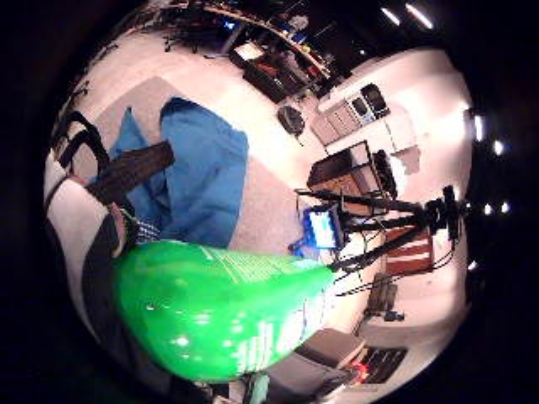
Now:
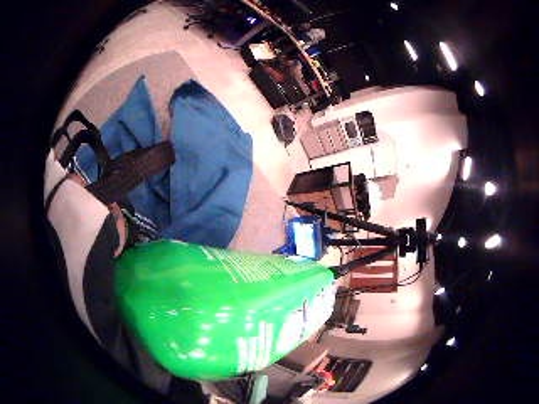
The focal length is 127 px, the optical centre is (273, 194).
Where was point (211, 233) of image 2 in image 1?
[210, 232]
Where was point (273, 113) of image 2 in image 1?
[277, 108]
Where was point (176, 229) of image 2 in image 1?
[175, 231]
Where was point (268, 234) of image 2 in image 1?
[282, 229]
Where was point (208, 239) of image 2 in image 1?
[207, 239]
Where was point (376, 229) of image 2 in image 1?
[402, 208]
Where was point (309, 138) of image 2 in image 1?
[319, 125]
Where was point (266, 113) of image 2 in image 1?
[270, 109]
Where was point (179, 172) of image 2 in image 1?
[175, 181]
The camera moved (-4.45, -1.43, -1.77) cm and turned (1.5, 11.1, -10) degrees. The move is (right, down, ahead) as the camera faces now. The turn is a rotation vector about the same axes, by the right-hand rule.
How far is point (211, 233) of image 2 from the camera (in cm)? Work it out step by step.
Match in image 1: (210, 232)
Lens distortion: too large to triangulate
Depth by eye ~ 16.4 cm
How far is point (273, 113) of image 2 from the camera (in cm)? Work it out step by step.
Match in image 1: (277, 108)
Lens distortion: too large to triangulate
Depth by eye ~ 142.7 cm
